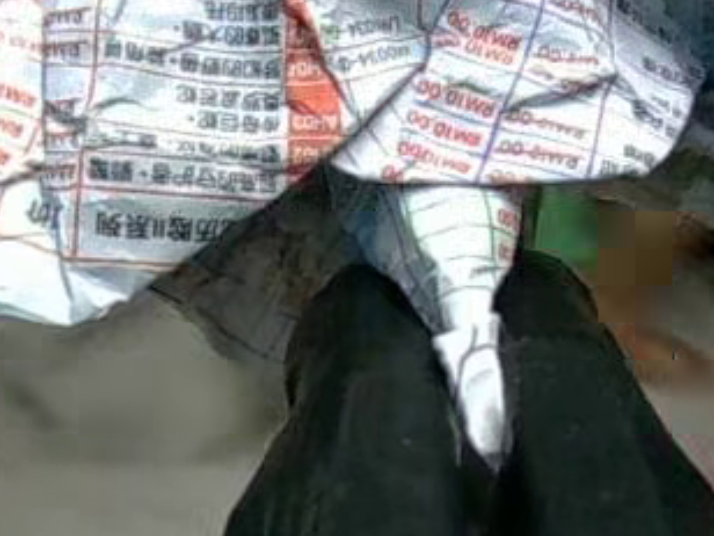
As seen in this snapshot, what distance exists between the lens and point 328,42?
0.310 feet

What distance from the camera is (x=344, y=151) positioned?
0.091 meters

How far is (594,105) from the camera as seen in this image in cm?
9.6

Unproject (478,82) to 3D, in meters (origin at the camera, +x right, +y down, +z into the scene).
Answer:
(0.012, -0.019, 0.095)

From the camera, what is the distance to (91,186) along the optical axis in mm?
90

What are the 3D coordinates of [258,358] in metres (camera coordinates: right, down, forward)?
(-0.012, 0.011, 0.113)

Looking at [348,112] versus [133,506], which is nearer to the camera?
[348,112]

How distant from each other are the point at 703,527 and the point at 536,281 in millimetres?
31

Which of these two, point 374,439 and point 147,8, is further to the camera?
point 147,8

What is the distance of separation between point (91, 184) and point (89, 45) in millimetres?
15

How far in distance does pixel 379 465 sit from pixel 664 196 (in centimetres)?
6.8

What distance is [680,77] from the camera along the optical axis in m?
0.100

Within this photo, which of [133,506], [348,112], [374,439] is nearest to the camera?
[374,439]

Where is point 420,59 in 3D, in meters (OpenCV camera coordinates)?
(0.006, -0.021, 0.095)

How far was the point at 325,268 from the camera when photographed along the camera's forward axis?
106 millimetres

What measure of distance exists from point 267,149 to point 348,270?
14 mm

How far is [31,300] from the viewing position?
0.088 metres

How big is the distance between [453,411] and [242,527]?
0.68 inches

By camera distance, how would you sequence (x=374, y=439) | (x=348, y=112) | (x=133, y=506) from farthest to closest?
(x=133, y=506) → (x=348, y=112) → (x=374, y=439)

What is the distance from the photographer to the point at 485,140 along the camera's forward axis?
0.092 m

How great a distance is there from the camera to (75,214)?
0.089 metres

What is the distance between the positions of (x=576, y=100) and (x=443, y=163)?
1.7 centimetres

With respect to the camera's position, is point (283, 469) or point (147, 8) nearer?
point (283, 469)
